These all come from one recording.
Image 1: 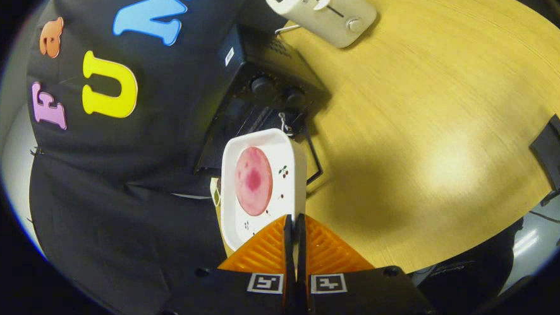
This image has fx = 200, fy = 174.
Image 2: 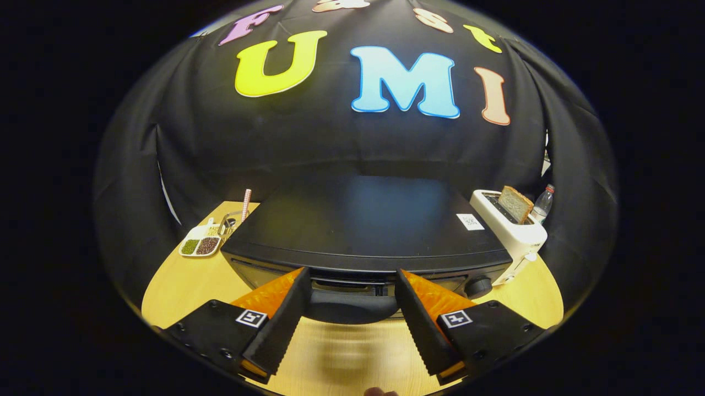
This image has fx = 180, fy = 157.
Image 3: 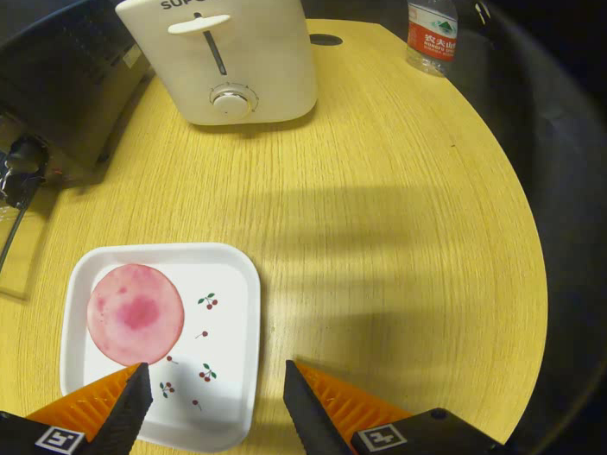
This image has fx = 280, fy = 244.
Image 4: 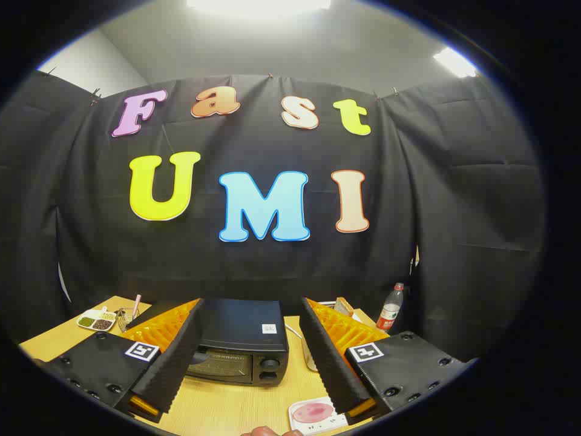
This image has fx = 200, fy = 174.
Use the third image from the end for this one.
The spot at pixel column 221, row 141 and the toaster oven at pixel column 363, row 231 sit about 60.0 centimeters from each other.
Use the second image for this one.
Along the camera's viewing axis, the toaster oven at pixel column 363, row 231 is 18.0 centimeters out.
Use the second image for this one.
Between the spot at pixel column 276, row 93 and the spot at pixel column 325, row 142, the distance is 25.2 centimeters.
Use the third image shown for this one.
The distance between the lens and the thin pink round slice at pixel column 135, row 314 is 15.2 centimeters.
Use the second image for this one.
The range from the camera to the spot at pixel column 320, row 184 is 28.9 centimeters.
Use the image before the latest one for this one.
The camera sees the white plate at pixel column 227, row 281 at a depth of 17.3 centimeters.
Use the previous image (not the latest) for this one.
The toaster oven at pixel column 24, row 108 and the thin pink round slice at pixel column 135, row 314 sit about 21.0 centimeters from each other.
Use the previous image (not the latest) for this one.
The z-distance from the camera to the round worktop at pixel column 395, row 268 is 17.8 centimeters.
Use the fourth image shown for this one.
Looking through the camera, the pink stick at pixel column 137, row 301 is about 41.2 centimeters away.
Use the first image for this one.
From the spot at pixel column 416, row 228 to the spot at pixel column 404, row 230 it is 1.7 centimeters.
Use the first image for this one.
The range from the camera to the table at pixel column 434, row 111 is 20.7 centimeters.
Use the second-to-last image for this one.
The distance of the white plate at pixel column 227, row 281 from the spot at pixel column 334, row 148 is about 15.0 centimeters.
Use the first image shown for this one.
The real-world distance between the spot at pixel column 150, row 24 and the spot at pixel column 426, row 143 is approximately 85.4 centimeters.
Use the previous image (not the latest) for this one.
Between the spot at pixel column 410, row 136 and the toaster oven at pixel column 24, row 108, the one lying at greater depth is the spot at pixel column 410, row 136.
